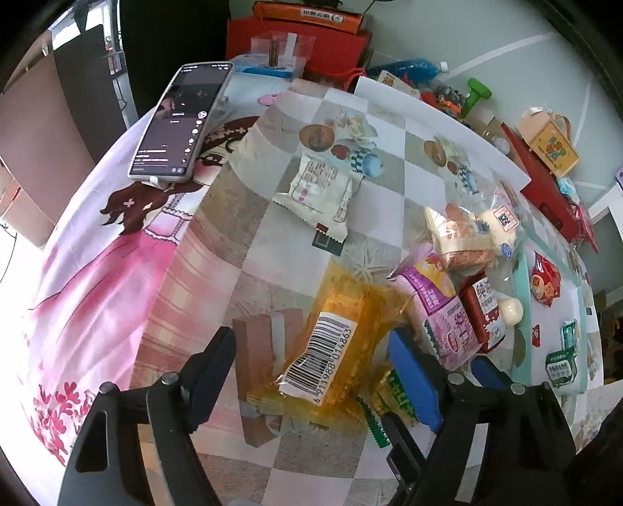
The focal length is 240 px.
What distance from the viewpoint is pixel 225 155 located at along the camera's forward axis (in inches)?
8.24

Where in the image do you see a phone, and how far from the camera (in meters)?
(183, 121), 0.182 meters

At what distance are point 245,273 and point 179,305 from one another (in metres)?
0.06

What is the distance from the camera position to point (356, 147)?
0.817 feet

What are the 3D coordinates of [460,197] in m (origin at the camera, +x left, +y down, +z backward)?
(-0.197, -0.092, -0.260)

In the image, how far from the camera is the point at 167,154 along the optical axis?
0.18m

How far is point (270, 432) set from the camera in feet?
0.43

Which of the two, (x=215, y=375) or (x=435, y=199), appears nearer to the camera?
(x=215, y=375)

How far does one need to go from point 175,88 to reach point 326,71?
1.105 ft

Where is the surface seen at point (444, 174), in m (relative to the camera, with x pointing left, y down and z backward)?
(-0.180, -0.125, -0.267)

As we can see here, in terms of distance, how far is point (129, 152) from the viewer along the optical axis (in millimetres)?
191

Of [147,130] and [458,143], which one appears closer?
[147,130]

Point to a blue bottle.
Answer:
(409, 68)

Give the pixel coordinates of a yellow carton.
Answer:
(553, 146)

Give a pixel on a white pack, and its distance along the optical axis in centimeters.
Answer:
(319,191), 18.8 centimeters

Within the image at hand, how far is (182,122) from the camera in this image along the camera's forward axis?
182mm

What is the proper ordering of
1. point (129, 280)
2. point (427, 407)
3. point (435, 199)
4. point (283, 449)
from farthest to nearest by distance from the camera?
1. point (435, 199)
2. point (129, 280)
3. point (283, 449)
4. point (427, 407)

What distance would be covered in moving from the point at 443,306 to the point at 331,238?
104mm

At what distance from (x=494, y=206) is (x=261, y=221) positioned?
263 mm

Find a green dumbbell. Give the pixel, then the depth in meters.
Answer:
(477, 95), 0.389 meters

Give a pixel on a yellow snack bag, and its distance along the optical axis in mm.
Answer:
[339, 343], 118 mm

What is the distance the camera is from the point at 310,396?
111mm

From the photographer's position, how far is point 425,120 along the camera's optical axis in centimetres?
31.9
